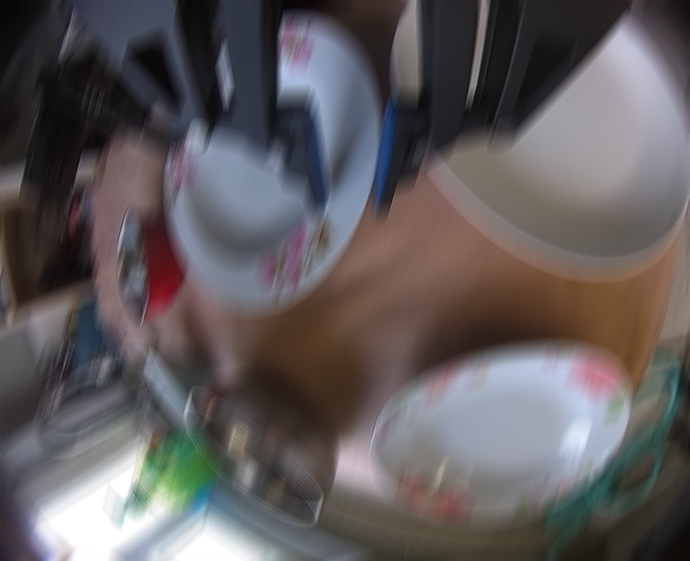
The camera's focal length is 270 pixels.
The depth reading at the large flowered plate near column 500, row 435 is 0.14 meters.
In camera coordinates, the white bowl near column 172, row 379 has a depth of 0.21 meters.
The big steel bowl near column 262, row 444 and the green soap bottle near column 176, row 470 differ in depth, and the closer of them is the big steel bowl.
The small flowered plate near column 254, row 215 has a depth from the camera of 0.17 meters.
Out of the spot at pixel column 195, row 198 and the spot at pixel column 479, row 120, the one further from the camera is the spot at pixel column 195, row 198.
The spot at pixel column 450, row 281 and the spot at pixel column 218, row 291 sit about 0.15 meters from each other.
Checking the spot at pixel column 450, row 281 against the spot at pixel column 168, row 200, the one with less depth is the spot at pixel column 450, row 281.
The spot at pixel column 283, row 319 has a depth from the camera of 0.19 meters.
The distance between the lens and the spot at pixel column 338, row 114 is 0.11 meters.
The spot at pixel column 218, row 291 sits 0.17 meters from the camera.
